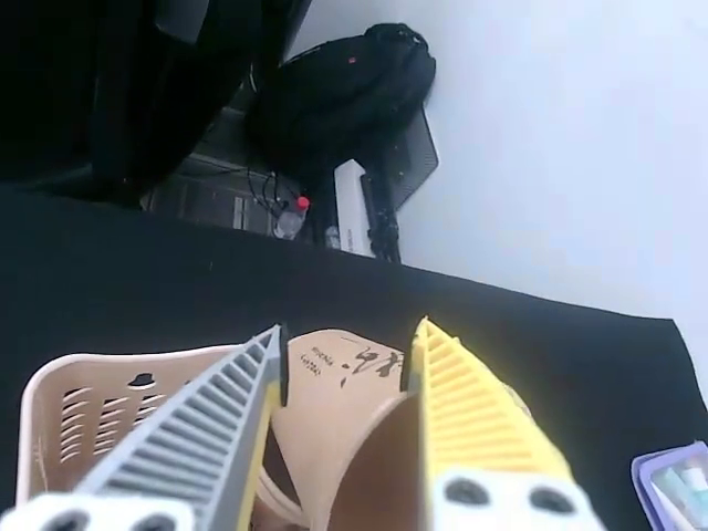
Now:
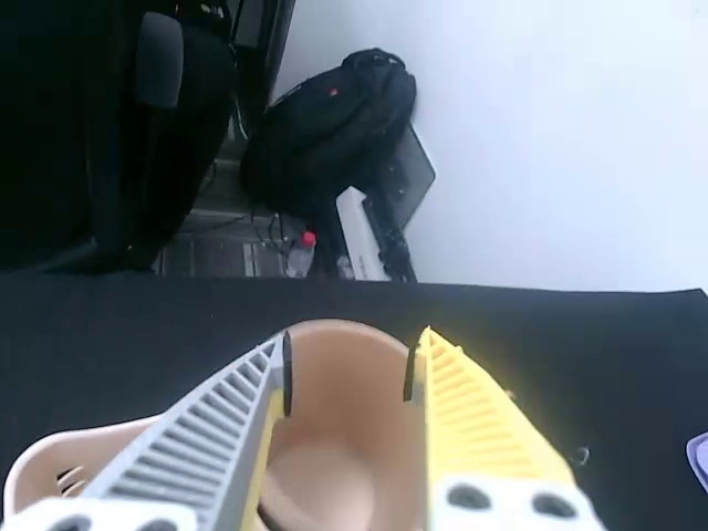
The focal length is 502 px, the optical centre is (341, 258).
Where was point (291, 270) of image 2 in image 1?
[279, 231]
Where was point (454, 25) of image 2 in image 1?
[485, 16]
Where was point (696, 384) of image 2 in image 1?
[651, 407]
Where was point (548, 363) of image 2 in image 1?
[518, 364]
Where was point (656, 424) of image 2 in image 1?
[608, 438]
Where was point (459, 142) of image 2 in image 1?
[468, 134]
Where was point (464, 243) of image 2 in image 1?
[454, 235]
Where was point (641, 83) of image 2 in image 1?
[657, 110]
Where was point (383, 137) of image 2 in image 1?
[393, 115]
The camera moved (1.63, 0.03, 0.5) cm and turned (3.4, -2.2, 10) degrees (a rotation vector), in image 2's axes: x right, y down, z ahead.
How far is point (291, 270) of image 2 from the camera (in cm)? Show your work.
Same point in image 1: (279, 231)
Lens distortion: small
Without the rotation = (279, 231) rotated by (-3.4, 2.2, -10) degrees = (297, 270)
Disparity in x = 297 − 291 = 6 px, too small to triangulate
Estimated depth ≈ 128.8 cm
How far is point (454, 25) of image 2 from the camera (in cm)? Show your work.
Same point in image 1: (485, 16)
Lens distortion: small
Without the rotation = (485, 16) rotated by (-3.4, 2.2, -10) degrees = (461, 27)
Disparity in x = 461 − 454 = 7 px, too small to triangulate
Estimated depth ≈ 105.6 cm
